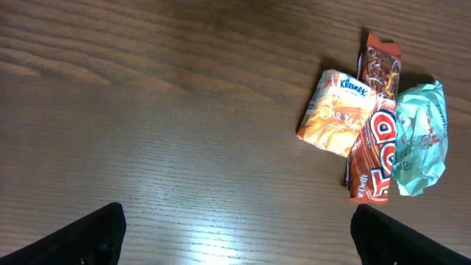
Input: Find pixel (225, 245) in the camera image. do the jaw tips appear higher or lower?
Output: Higher
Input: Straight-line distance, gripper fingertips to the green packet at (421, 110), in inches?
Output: Around 9.4 inches
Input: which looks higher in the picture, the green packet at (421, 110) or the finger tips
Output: The green packet at (421, 110)
